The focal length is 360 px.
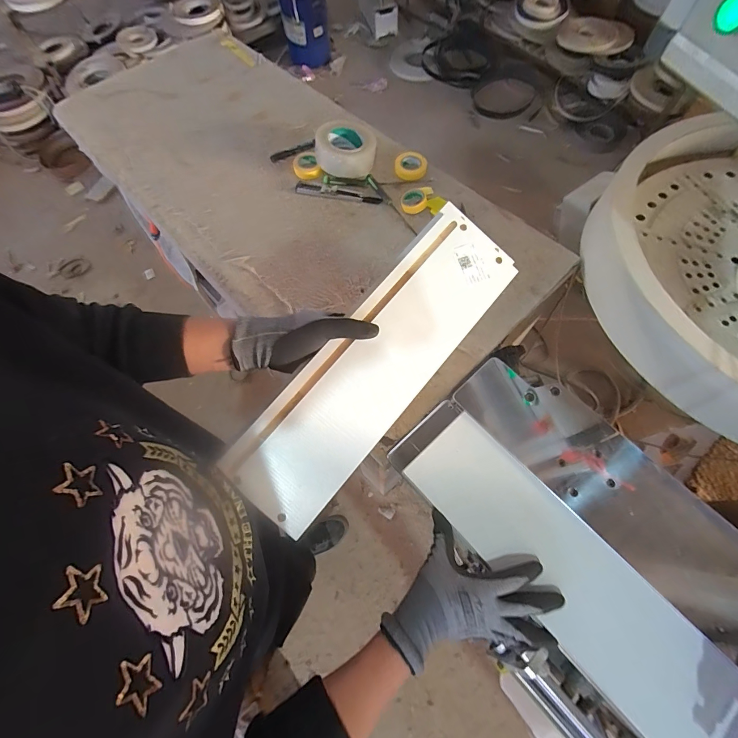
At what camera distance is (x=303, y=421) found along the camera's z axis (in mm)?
433

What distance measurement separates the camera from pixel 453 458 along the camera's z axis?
1.687 feet

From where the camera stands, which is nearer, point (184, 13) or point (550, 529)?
point (550, 529)

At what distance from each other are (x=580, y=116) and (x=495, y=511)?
248.0cm

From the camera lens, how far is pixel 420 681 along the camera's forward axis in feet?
3.936

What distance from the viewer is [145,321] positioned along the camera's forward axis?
1.414 feet

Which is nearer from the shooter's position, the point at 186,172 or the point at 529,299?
the point at 529,299

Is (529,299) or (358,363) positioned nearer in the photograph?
(358,363)

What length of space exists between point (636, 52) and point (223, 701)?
2.898 m

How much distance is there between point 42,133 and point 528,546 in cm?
290.1

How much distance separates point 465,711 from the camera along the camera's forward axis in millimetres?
1150

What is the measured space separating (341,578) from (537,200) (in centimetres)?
193.5

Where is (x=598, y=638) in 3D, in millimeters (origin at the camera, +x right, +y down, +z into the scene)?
(271, 319, 424)

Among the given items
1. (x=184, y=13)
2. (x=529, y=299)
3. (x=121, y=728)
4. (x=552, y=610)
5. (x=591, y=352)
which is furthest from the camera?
(x=184, y=13)

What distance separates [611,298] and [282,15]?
2.578 metres

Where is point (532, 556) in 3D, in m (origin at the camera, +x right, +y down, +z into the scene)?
(0.209, 0.239, 0.457)

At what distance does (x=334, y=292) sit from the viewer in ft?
2.133

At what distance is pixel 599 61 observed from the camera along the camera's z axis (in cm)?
196.6

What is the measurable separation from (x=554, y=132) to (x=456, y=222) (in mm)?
2242

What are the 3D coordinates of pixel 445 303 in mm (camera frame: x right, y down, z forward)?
(102, -87, 475)

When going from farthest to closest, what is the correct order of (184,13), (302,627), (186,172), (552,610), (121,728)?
(184,13) > (302,627) > (186,172) > (552,610) > (121,728)

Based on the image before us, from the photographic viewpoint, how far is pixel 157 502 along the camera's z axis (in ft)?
0.874

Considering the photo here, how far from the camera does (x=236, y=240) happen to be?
711 mm
